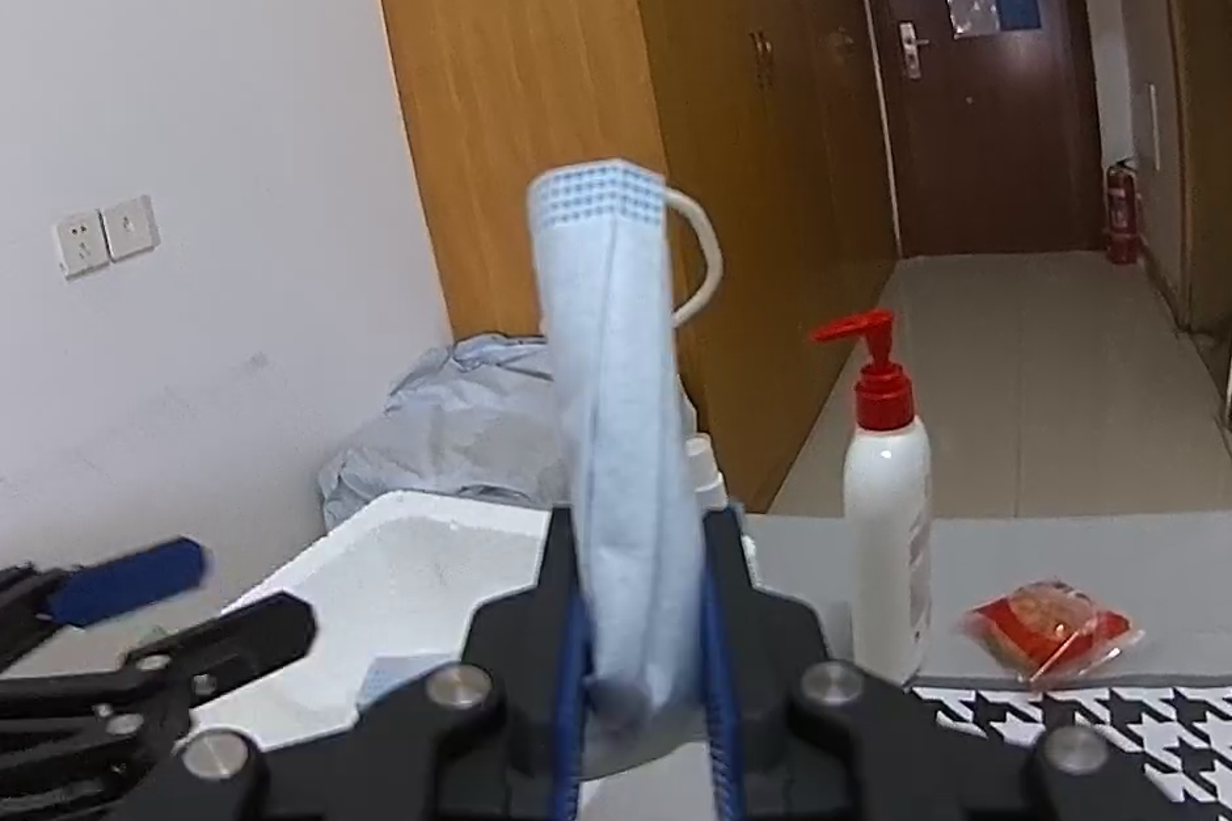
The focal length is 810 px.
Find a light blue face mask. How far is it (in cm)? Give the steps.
Position in the image: (599, 244)
Edge pixels: (569, 459), (684, 445)
Apparent span = √((684 - 569)² + (459 - 445)²) = 116 px
Physical span ≈ 1.6 cm
Distance from the camera = focal length × physical span / apparent span = 810 × 1.6 / 116 = 11.2 cm
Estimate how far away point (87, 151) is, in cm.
100.0
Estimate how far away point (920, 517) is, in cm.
35.5
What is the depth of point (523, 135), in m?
1.55
